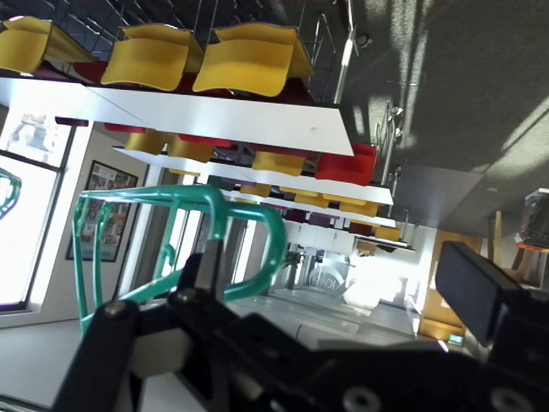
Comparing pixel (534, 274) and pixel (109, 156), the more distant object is pixel (534, 274).
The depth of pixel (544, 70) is 8.3 feet.
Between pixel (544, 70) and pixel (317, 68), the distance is 4.7 feet.
